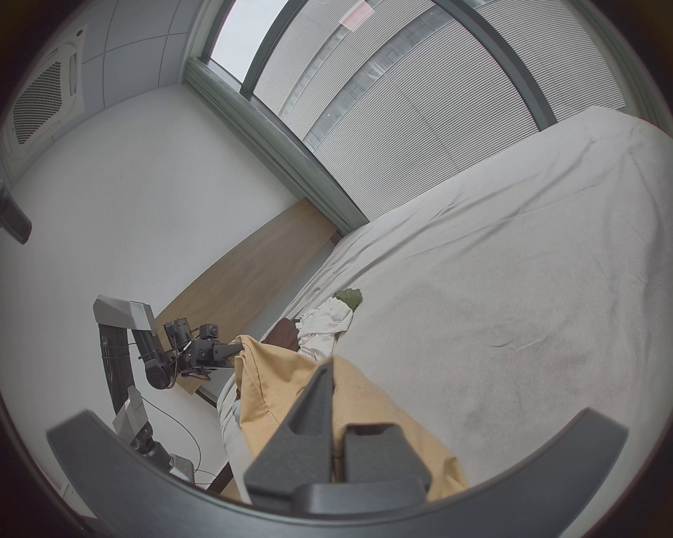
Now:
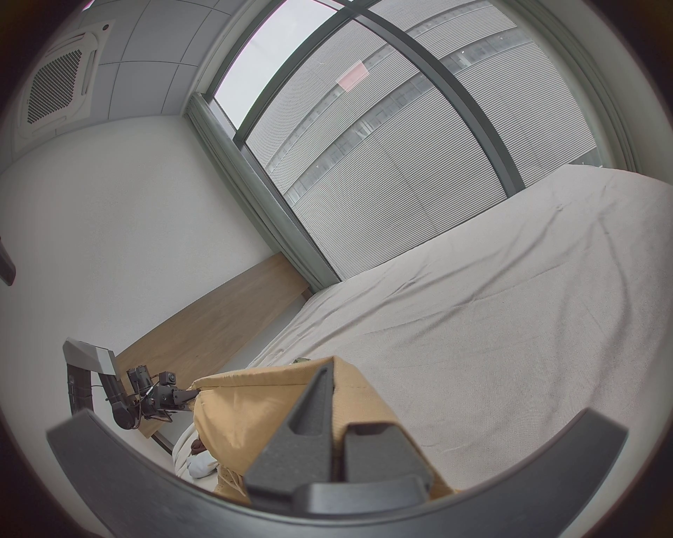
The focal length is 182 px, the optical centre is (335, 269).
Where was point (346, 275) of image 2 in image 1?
[375, 216]
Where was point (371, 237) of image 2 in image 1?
[400, 172]
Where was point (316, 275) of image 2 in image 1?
[344, 217]
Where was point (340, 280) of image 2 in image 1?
[368, 220]
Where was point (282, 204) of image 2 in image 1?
[302, 149]
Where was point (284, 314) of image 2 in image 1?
[315, 258]
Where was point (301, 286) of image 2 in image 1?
[329, 230]
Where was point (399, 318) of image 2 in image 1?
[443, 238]
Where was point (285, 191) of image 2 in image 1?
[303, 137]
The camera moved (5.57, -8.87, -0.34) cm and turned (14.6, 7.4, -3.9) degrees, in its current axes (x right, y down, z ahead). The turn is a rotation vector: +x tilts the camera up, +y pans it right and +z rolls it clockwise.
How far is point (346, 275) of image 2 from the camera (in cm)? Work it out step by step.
Same point in image 1: (375, 216)
Lens distortion: small
Corrected for the turn = (375, 216) rotated by (-14.6, -7.4, 3.9) degrees = (352, 266)
Disparity in y = 266 − 275 = -9 px, too small to triangulate
Depth ≈ 146.2 cm
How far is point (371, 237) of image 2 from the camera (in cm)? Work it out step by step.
Same point in image 1: (400, 172)
Lens distortion: too large to triangulate
Depth ≈ 125.8 cm
